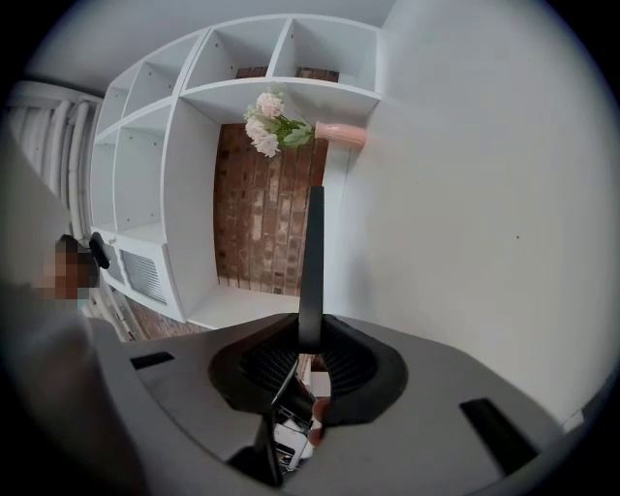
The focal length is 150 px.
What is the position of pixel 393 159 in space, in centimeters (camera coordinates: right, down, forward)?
(13.5, -13.8, 20.3)

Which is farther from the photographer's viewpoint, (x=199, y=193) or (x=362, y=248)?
(x=199, y=193)

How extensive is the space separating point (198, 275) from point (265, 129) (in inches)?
21.35

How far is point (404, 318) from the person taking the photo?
146 millimetres

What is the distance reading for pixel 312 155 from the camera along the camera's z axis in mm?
539

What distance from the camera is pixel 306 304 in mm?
102

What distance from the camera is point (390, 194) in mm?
212

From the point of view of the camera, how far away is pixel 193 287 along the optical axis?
0.444 meters

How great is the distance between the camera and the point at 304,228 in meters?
0.628

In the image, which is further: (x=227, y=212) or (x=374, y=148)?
(x=227, y=212)

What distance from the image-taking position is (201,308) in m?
0.463

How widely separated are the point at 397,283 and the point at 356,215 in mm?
217

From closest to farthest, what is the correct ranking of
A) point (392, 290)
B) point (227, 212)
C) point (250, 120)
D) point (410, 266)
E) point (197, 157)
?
point (410, 266)
point (392, 290)
point (250, 120)
point (197, 157)
point (227, 212)

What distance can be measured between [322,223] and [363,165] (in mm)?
299

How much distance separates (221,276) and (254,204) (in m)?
0.424

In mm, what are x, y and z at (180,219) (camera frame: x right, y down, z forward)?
(-399, -74, 356)

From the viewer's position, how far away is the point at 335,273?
47.6 centimetres
